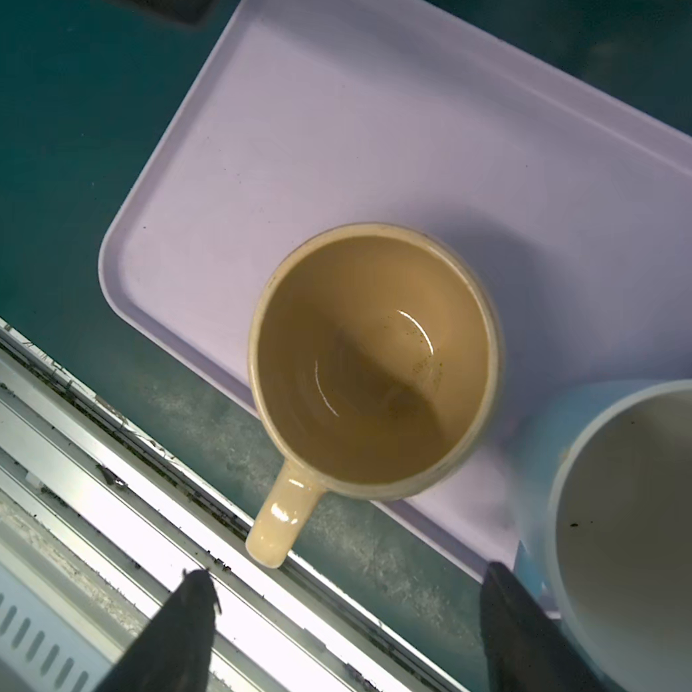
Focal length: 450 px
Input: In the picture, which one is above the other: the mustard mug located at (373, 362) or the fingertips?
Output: the mustard mug located at (373, 362)
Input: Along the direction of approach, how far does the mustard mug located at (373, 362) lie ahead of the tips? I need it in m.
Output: 0.136
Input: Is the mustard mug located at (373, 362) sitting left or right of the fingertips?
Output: right
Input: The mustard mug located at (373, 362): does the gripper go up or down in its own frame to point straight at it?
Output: down
